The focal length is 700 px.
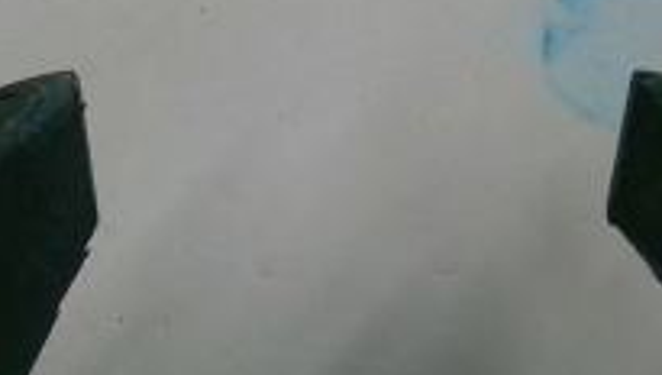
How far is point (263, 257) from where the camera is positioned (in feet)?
0.48

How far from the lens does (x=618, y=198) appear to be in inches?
4.05

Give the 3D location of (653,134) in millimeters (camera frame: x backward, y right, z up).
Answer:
(-93, 43, 7)

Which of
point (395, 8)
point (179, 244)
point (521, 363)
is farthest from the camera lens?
point (395, 8)

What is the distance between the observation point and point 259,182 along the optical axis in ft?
0.52

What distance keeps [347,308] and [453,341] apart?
21 millimetres

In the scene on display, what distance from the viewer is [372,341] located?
0.13 metres

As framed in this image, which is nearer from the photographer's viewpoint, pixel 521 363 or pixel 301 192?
pixel 521 363

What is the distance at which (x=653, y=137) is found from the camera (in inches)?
3.66

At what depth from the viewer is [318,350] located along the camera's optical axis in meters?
0.14

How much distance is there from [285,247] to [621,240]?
66 millimetres

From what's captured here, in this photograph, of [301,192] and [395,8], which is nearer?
[301,192]

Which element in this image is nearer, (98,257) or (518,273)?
(518,273)

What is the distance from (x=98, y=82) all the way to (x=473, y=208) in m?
0.10

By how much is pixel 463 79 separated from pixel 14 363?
0.11 meters

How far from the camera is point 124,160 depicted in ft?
0.55

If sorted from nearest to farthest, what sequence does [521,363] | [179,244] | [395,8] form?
[521,363] < [179,244] < [395,8]

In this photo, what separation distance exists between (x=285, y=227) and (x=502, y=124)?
0.05 meters

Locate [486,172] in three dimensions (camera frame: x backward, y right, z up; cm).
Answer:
(-14.7, 3.2, 0.3)

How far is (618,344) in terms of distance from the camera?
125 mm

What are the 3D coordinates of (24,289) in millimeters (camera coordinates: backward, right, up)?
(-82, -36, -12)

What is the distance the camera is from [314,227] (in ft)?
0.49

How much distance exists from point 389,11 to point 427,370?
90 mm
